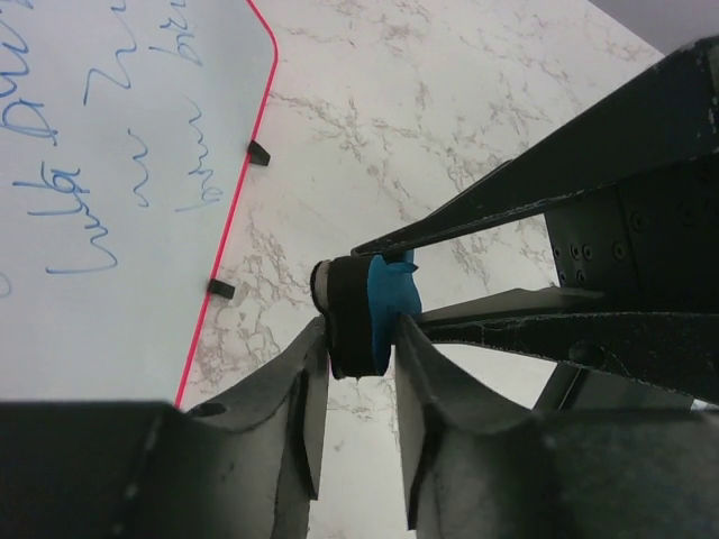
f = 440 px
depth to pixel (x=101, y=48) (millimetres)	296
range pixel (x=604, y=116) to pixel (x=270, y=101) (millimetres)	451
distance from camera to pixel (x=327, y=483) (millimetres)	390
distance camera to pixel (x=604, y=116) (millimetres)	98
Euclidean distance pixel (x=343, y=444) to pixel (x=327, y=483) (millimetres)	36
